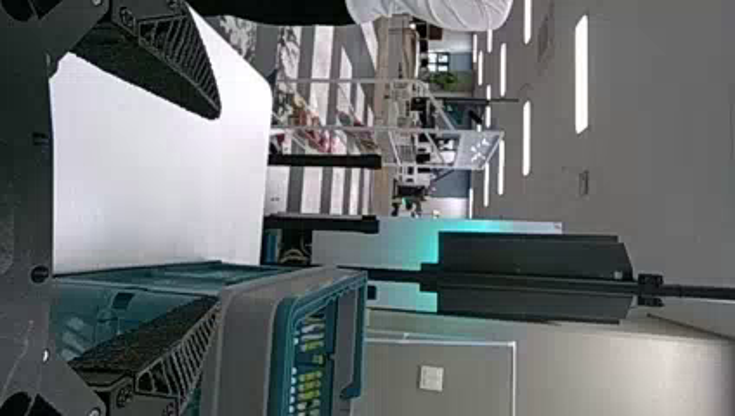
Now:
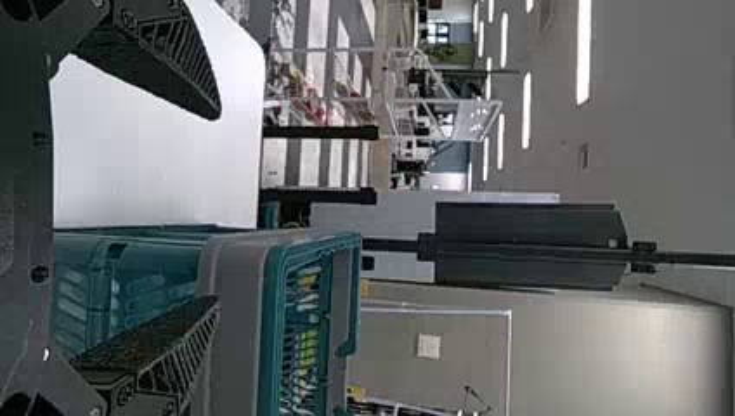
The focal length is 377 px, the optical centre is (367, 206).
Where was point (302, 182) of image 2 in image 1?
[304, 209]
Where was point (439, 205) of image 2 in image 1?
[441, 234]
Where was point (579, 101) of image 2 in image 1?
[579, 129]
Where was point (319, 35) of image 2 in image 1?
[323, 66]
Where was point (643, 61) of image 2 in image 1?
[641, 92]
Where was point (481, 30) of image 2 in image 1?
[480, 59]
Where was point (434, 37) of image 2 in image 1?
[434, 65]
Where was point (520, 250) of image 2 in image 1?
[525, 281]
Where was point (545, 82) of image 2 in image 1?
[544, 111]
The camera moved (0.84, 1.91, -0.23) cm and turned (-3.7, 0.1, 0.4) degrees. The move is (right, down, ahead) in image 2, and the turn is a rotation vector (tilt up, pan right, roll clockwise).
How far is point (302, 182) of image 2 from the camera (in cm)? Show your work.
In image 1: (304, 209)
Lens distortion: small
Without the rotation = (304, 209) rotated by (3.7, -0.1, -0.4) degrees = (303, 185)
Shift in y = 185 - 182 = 3 px, too small to triangulate
Depth by eye ~ 310.2 cm
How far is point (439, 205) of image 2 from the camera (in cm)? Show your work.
In image 1: (441, 234)
Lens distortion: small
Without the rotation = (441, 234) rotated by (3.7, -0.1, -0.4) degrees = (440, 209)
Shift in y = 209 - 205 = 4 px, too small to triangulate
Depth by eye ~ 157.3 cm
